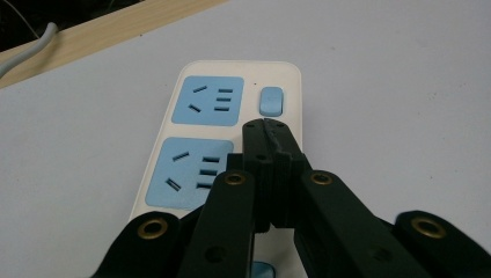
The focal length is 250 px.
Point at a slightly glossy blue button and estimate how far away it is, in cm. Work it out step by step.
Location: (271, 93)
Opposite edges: (259, 101), (281, 101)
Size in pixels = 281 - 259 = 22 px
Physical size ≈ 1.1 cm
Depth = focal length * physical size / size in pixels = 250 * 1.1 / 22 = 12.5 cm
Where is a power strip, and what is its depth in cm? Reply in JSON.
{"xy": [231, 93], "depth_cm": 13.4}
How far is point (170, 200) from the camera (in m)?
0.104
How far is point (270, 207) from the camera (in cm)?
8.0
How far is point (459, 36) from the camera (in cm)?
18.5
